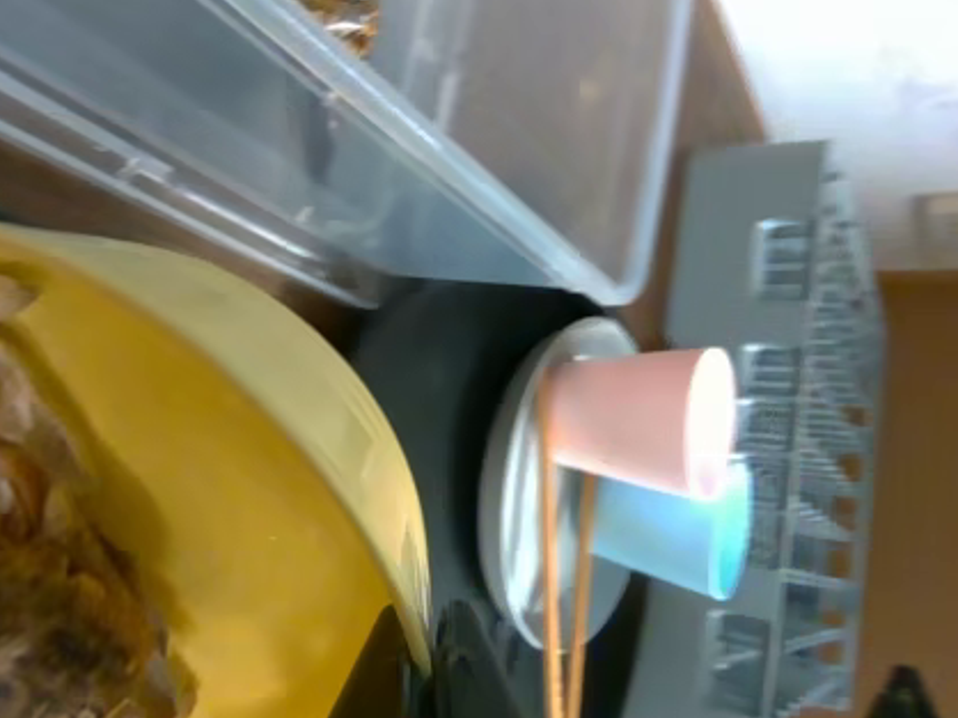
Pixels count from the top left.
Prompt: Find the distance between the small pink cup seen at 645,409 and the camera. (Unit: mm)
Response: 348

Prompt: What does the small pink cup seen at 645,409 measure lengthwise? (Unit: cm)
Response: 9.1

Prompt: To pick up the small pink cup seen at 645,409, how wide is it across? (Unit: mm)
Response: 62

